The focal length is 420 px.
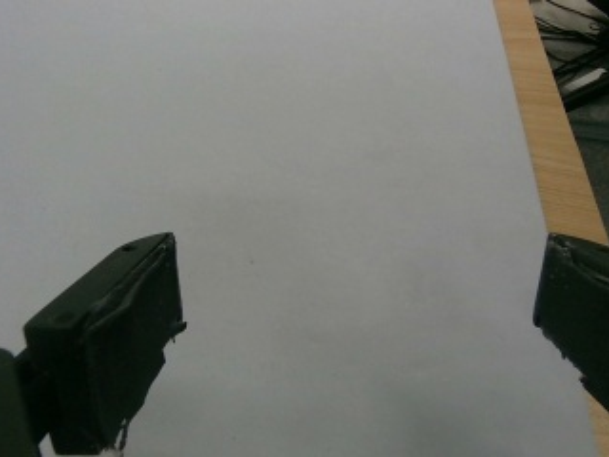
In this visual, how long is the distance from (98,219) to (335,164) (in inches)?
4.10

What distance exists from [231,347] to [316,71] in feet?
0.541

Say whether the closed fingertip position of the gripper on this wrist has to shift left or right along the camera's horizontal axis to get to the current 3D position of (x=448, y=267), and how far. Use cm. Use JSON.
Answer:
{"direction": "right", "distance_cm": 4.3}

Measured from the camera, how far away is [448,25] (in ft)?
0.893

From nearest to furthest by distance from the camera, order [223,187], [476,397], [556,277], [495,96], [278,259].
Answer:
[556,277] < [476,397] < [278,259] < [223,187] < [495,96]

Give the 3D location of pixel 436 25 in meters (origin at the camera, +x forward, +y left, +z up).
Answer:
(0.272, -0.089, 0.136)

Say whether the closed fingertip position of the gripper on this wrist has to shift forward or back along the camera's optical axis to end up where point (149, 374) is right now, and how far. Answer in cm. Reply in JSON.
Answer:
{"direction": "back", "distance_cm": 3.3}

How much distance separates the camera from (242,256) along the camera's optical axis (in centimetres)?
16.2

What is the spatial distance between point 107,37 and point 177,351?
209 millimetres

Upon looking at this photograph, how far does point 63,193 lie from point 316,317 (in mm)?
121

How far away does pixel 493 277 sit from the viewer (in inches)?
6.22

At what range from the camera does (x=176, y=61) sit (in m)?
0.240

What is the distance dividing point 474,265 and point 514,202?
1.63 inches

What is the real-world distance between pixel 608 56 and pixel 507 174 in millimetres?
1687

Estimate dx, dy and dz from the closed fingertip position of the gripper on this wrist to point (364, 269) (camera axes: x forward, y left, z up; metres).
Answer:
(0.047, -0.010, -0.009)

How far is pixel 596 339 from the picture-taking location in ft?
0.241

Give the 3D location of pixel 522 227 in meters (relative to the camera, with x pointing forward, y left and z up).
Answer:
(0.172, -0.093, 0.000)

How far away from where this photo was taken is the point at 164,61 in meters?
0.240

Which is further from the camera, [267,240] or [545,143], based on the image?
[545,143]

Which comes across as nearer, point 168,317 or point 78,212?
point 168,317

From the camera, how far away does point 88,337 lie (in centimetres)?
6.2

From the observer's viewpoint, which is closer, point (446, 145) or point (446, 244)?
point (446, 244)

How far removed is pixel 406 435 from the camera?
0.125 metres

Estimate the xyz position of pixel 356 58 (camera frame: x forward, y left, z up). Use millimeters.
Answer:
(246, -32, 102)

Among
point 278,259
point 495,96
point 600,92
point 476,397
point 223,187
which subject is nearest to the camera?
point 476,397

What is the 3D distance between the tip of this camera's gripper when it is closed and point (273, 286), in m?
0.052

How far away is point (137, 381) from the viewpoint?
0.075 m
